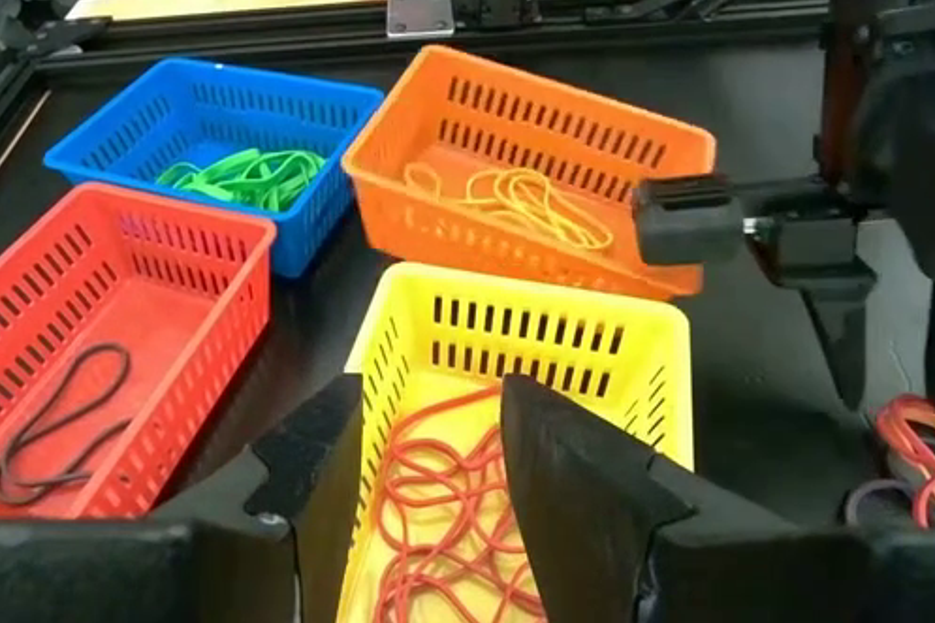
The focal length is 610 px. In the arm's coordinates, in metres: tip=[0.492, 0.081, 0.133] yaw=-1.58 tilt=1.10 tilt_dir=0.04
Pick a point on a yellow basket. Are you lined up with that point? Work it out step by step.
Yellow basket: pixel (542, 339)
Where the gripper would land if lowered vertically: (452, 614)
Gap right in the picture ≈ 0.044 m
Gap up in the picture ≈ 0.093 m
Picture right, in the arm's axes = (cos(yaw), sin(yaw)) = (cos(-1.58), sin(-1.58)) = (-0.009, -1.000)
Picture up, in the arm's axes = (-sin(yaw), cos(yaw)) = (1.000, -0.009)
Move = gap right × picture right + gap up × picture up = 0.044 × (-0.009, -1.000) + 0.093 × (1.000, -0.009) = (0.093, -0.045) m
Goal = tip + move = (0.492, 0.081) + (0.093, -0.045) = (0.585, 0.036) m
Length of the move = √(0.093² + (-0.045)²) = 0.103 m
Lined up (within 0.02 m)? 0.103 ≥ 0.02, so no
